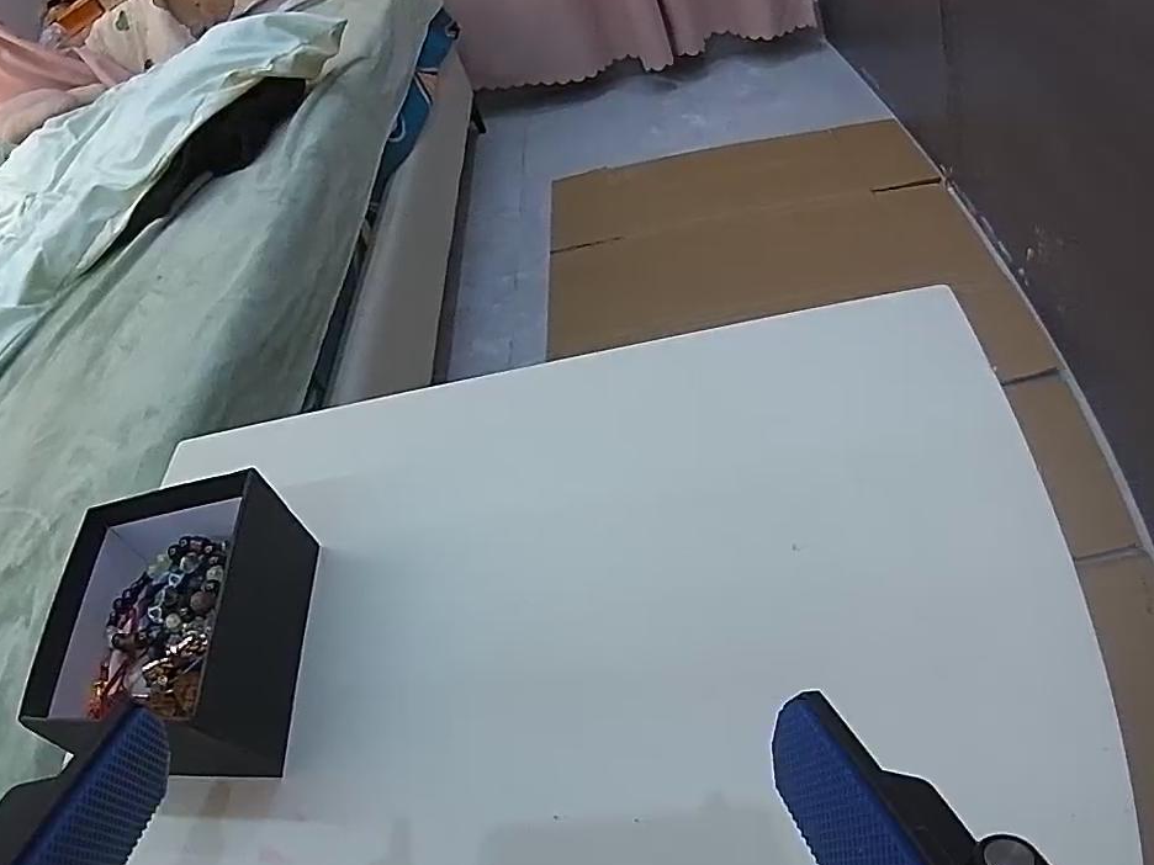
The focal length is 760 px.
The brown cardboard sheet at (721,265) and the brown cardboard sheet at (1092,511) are 64.5 cm apart.
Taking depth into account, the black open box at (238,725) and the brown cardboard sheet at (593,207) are 120.5 cm apart.
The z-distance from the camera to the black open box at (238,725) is 27.0 cm.
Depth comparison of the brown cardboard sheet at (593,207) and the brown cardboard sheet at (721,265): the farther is the brown cardboard sheet at (593,207).
